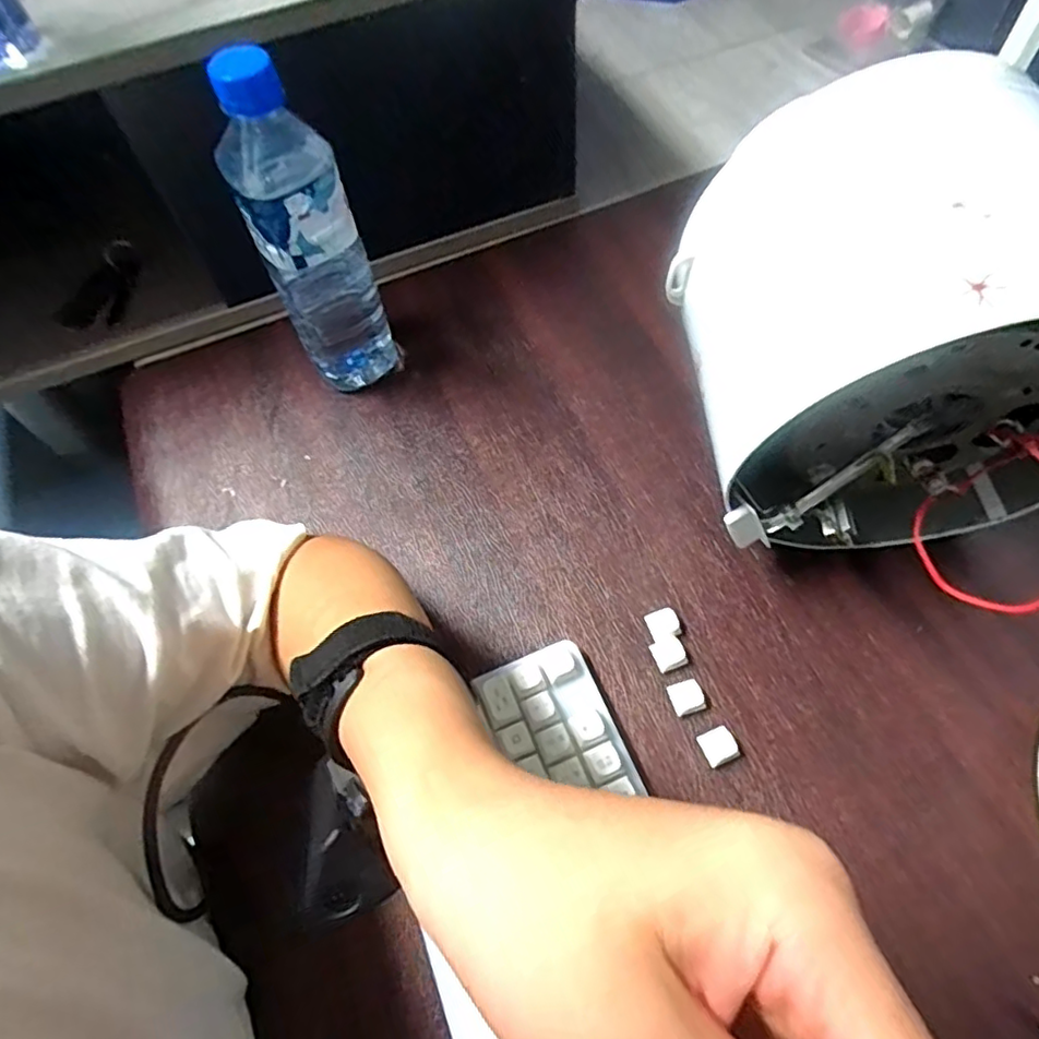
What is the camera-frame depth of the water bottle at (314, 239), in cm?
42.4
